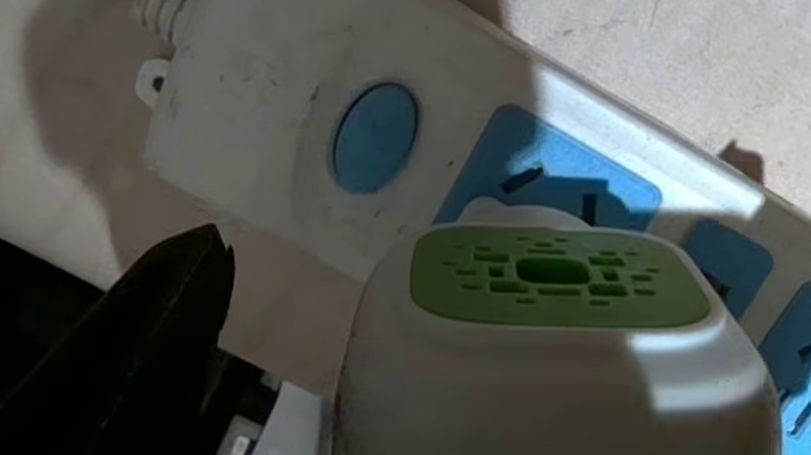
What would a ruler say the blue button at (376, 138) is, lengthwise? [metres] 0.021 m
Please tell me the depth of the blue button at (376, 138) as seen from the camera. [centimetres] 16.1 cm
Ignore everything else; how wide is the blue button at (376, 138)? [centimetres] 1.3 cm
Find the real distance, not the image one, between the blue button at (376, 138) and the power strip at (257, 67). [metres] 0.024 m
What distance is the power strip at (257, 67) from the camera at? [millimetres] 158 mm
